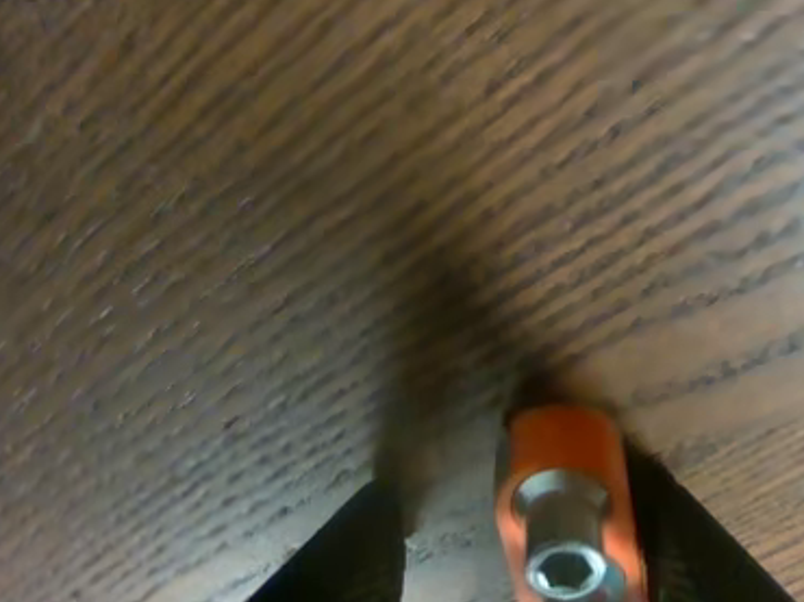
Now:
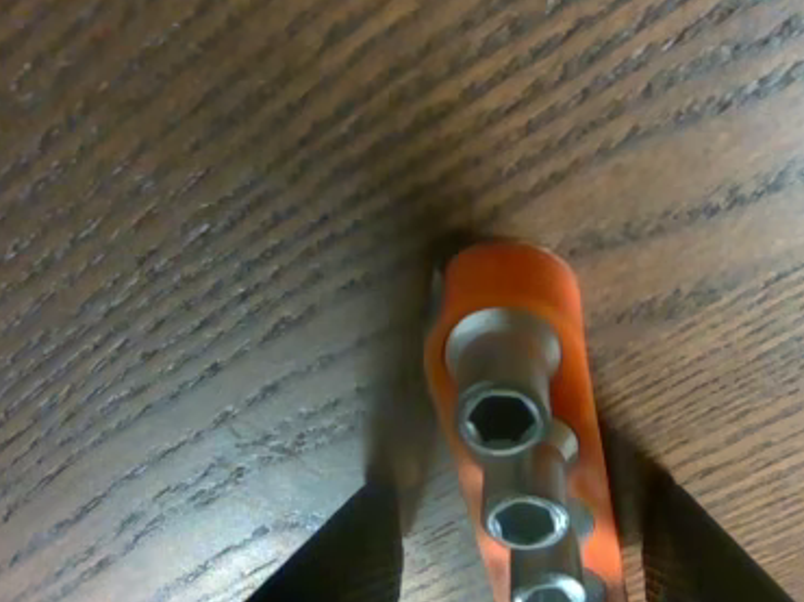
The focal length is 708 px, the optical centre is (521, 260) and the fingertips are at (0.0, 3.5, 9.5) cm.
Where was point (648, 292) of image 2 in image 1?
[656, 447]
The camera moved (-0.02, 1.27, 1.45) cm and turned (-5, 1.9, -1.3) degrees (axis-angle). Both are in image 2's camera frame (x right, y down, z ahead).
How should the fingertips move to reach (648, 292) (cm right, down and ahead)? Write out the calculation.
In image 1: (656, 447)
Lens distortion: small
Corrected for the turn = (656, 447) rotated by (5, -1.9, 1.3) degrees = (626, 384)
Parallax in y = 384 − 292 = 92 px
Pixels from centre = 384 − 260 = 124 px
Depth = (focal length × move down − pixels from centre × move ahead) / parallax = (708 × 1.27 − 124 × 1.45) / 92 = (899.16 − 179.8) / 92 = 719.36 / 92 = 7.8 cm
Right of the camera = (x − centre x) × depth / focal length = (648 − 521) × 7.8 / 708 = 1.4 cm
Down from the camera = (y − centre y) × depth / focal length = (292 − 260) × 7.8 / 708 = 0.4 cm
Offset = (right, down, depth) − fingertips = (1.4, 0.4, 7.8) − (0.0, 3.5, 9.5) = (1.4, -3.1, -1.7) cm
Between the fingers? no
